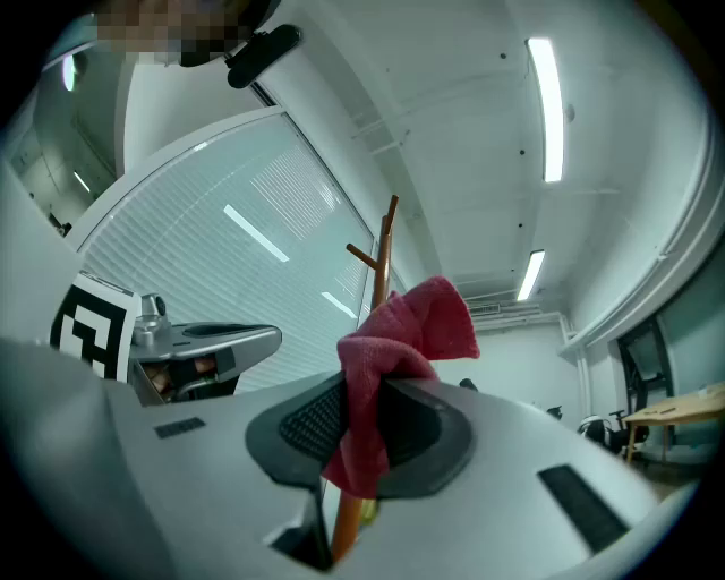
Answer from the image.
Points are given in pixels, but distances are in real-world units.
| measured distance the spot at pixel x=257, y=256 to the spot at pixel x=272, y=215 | 0.192 m |
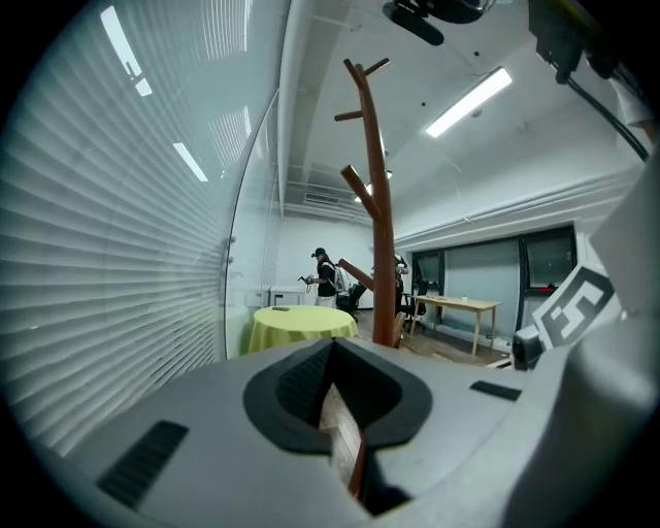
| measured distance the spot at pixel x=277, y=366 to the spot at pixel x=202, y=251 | 0.535 m |
